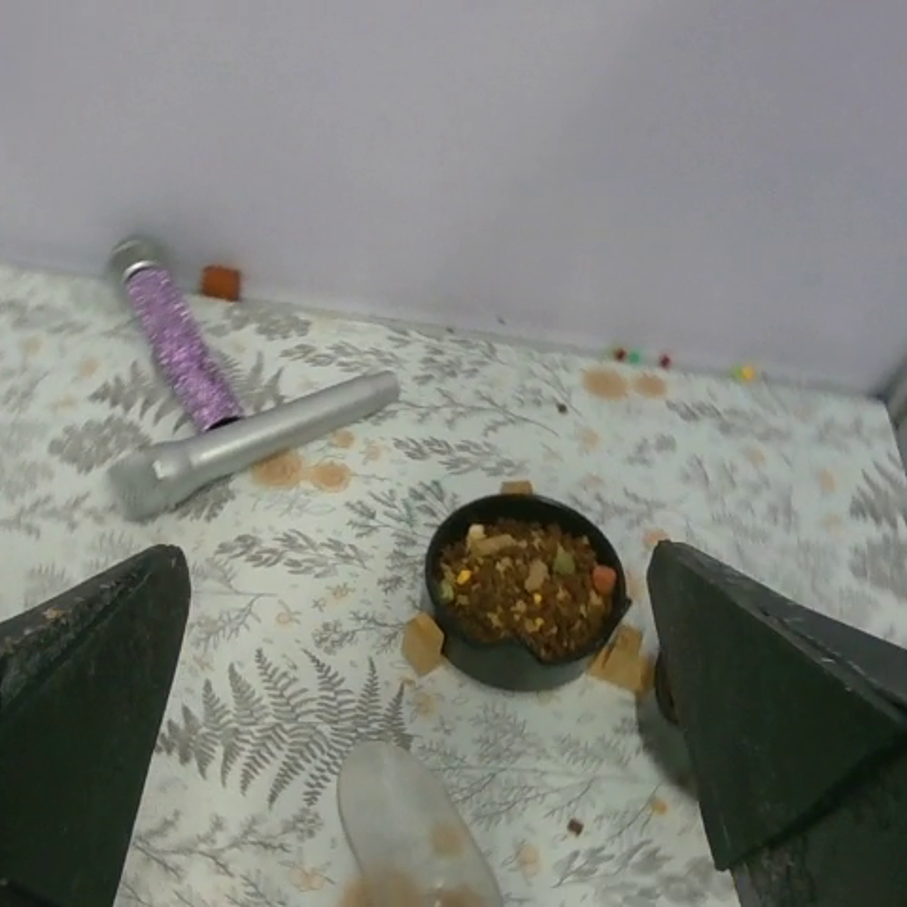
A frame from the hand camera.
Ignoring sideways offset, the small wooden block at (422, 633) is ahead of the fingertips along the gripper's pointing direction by 15.7 centimeters.
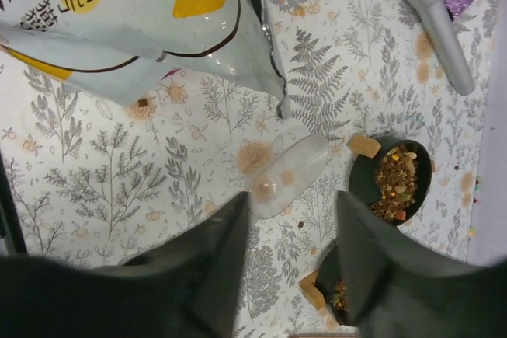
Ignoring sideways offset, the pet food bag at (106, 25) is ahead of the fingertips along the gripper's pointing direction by 3.6 centimeters.
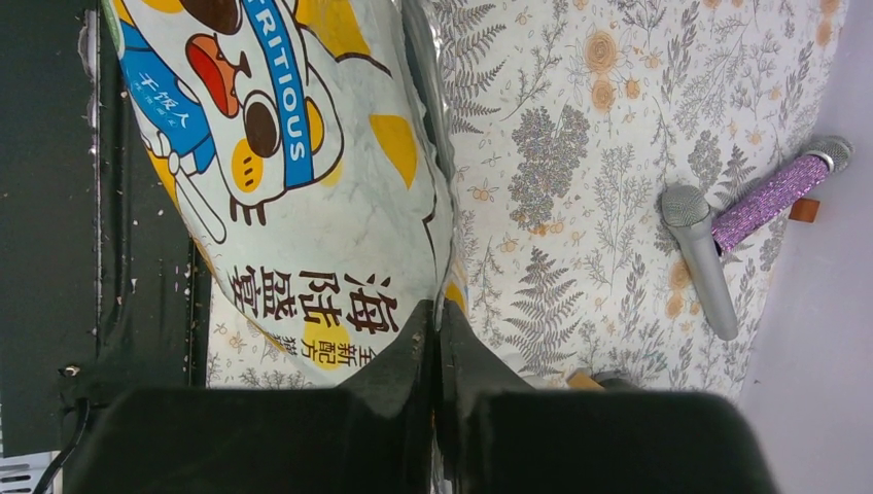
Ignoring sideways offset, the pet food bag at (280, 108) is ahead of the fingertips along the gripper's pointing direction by 6.6 centimeters.
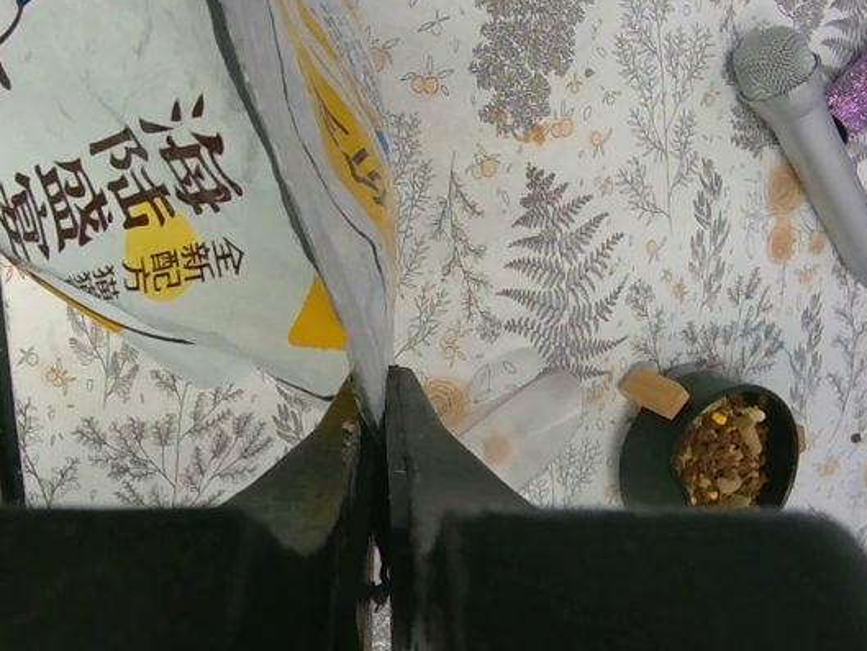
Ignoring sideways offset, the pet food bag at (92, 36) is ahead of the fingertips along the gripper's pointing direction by 5.8 centimeters.
